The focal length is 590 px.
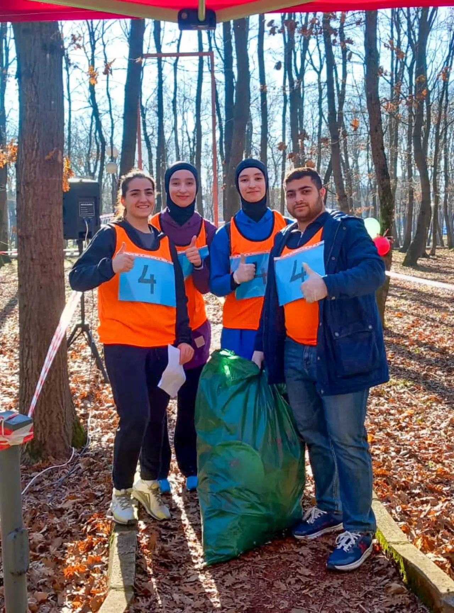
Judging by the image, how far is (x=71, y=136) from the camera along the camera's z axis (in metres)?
36.8

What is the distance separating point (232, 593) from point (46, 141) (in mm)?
3216

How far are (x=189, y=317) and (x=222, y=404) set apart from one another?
0.75 metres

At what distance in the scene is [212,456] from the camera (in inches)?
120

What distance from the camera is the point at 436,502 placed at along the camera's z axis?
3.90 metres

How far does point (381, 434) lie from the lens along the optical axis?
5.19m

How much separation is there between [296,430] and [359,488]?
1.49 feet

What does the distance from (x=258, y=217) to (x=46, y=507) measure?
2360 mm

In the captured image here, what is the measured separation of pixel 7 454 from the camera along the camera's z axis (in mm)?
2082

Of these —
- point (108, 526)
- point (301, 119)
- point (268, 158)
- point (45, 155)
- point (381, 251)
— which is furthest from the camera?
point (268, 158)

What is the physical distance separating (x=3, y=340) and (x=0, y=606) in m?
6.44

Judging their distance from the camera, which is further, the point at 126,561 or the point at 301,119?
the point at 301,119

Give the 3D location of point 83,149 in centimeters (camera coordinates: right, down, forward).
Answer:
(-983, -1073, 4034)

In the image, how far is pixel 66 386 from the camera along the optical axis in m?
4.55

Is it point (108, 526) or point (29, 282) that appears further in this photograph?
point (29, 282)

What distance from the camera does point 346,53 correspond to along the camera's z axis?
14.7 metres

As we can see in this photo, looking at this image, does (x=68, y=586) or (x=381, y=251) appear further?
(x=381, y=251)

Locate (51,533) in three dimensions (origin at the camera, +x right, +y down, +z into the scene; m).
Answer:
(-1.07, 1.38, 3.57)

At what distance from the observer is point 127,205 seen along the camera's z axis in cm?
338

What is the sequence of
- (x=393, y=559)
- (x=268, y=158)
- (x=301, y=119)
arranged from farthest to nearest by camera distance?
(x=268, y=158)
(x=301, y=119)
(x=393, y=559)

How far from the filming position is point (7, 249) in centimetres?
1998

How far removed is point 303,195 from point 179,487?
217cm

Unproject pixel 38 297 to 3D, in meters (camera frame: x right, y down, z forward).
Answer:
(-1.40, -0.07, 4.36)
